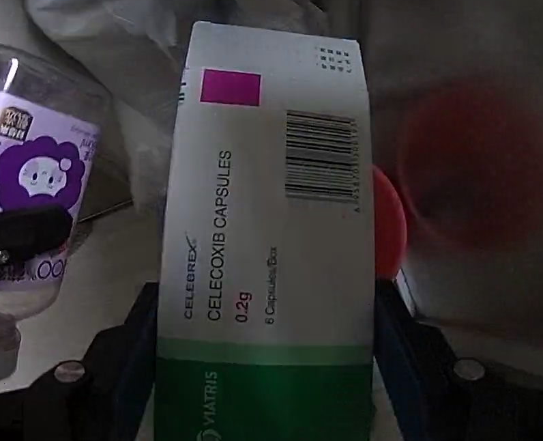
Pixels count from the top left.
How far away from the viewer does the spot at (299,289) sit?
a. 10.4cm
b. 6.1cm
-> a
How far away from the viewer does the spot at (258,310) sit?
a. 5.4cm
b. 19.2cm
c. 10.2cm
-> c
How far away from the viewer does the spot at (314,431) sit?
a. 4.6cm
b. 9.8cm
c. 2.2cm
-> b
